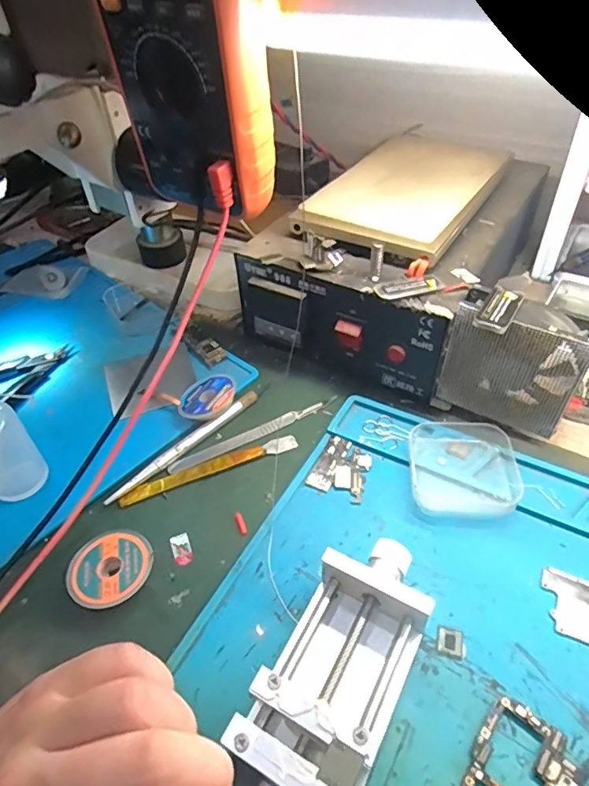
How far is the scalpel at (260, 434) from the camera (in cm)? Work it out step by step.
Endpoints: (167, 471), (336, 397)
Actual size ≈ 13.1 cm
Size in the image = √((336 - 167)² + (471 - 397)²) = 184 px
Focal length ≈ 510 px
Distance = focal length · actual size / size in the image = 510 · 13.1 / 184 = 36.3 cm
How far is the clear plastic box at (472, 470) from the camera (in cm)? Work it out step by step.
Endpoints: (410, 477), (521, 477)
Actual size ≈ 7.1 cm
Size in the image = 521 - 410 = 111 px
Distance = focal length · actual size / size in the image = 510 · 7.1 / 111 = 32.6 cm
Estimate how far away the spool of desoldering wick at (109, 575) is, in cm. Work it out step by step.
Endpoints: (66, 570), (151, 570)
Actual size ≈ 4.8 cm
Size in the image = 151 - 66 = 85 px
Distance = focal length · actual size / size in the image = 510 · 4.8 / 85 = 28.8 cm
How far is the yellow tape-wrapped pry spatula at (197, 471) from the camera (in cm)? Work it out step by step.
Endpoints: (118, 500), (295, 439)
Actual size ≈ 12.5 cm
Size in the image = √((295 - 118)² + (500 - 439)²) = 187 px
Distance = focal length · actual size / size in the image = 510 · 12.5 / 187 = 34.1 cm
